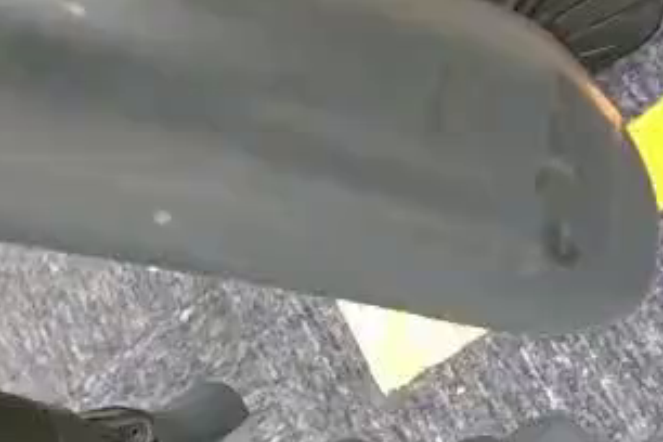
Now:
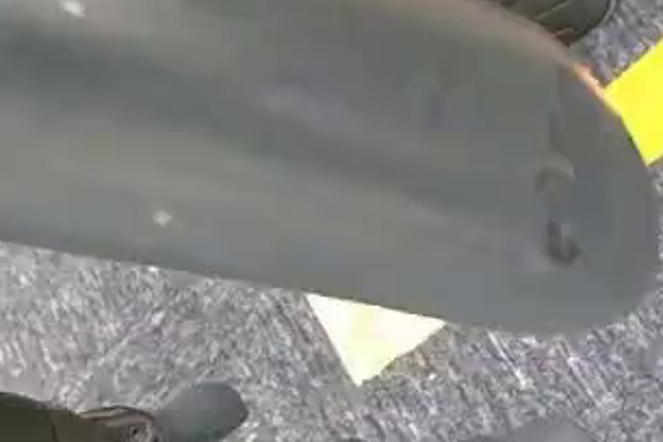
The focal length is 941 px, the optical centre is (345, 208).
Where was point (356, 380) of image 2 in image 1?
[383, 388]
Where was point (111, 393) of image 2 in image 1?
[136, 387]
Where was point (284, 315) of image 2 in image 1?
[314, 319]
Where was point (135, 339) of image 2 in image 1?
[162, 334]
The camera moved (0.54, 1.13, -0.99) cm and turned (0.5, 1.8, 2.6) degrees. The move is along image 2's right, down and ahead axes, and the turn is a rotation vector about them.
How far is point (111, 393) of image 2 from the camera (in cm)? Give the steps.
In image 1: (136, 387)
Lens distortion: small
Corrected for the turn = (136, 387) rotated by (-0.5, -1.8, -2.6) degrees = (113, 407)
Parallax in y = 407 - 393 = 14 px
Pixels from centre = 407 - 208 = 199 px
Depth = (focal length * move down - pixels from centre * move ahead) / parallax = (941 * 1.13 - 199 * (-0.99)) / 14 = (1063.33 - (-197.01)) / 14 = 1260.34 / 14 = 90.0 cm
